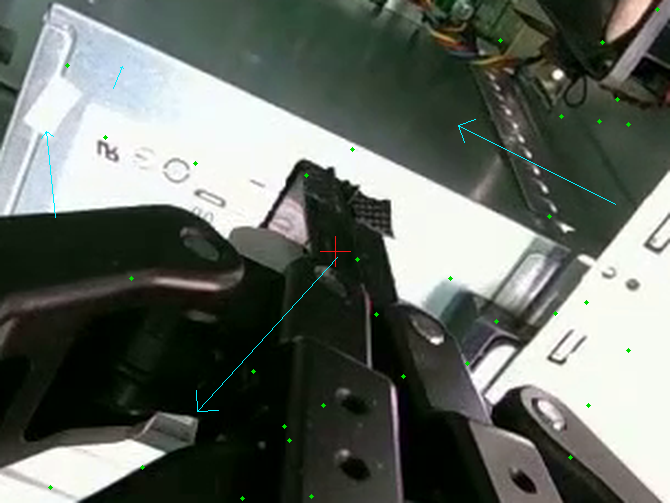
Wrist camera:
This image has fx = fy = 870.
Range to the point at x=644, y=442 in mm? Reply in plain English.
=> The z-distance from the camera to the point at x=644, y=442 is 468 mm.
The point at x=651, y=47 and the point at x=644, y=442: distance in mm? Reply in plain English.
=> Straight-line distance, the point at x=651, y=47 to the point at x=644, y=442: 322 mm.
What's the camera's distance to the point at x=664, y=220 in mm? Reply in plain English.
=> The depth of the point at x=664, y=220 is 202 mm.
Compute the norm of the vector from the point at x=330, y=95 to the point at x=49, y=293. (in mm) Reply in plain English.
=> The Euclidean distance from the point at x=330, y=95 to the point at x=49, y=293 measures 151 mm.
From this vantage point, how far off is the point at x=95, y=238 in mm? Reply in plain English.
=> The point at x=95, y=238 has a depth from the camera of 101 mm.
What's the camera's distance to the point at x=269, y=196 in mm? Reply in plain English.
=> The distance between the lens and the point at x=269, y=196 is 216 mm.
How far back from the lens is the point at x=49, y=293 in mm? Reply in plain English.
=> Along the camera's viewing axis, the point at x=49, y=293 is 89 mm out.
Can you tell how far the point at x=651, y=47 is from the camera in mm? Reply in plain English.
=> The point at x=651, y=47 appears at a camera distance of 197 mm.
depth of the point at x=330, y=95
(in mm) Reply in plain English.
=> The distance from the camera to the point at x=330, y=95 is 230 mm.
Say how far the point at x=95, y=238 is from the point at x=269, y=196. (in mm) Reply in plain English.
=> The direct distance between the point at x=95, y=238 and the point at x=269, y=196 works out to 116 mm.
